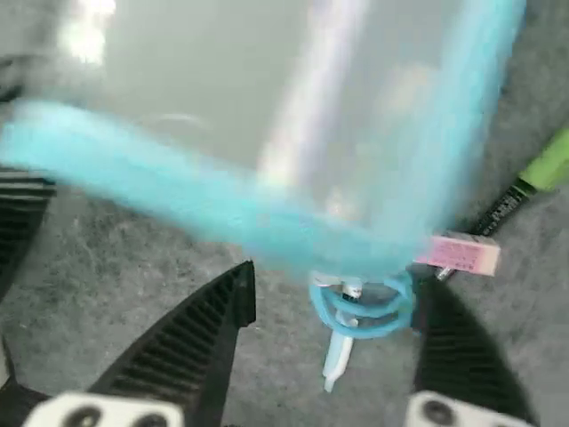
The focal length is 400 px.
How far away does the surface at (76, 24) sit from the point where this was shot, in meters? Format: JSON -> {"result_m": 0.18}
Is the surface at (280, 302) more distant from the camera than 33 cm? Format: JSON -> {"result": false}
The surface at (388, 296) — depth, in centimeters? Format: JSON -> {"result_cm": 23}
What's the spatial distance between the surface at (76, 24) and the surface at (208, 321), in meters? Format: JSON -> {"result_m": 0.16}
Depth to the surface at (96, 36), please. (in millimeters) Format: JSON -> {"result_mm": 186}
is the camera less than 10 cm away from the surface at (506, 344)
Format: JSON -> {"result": false}
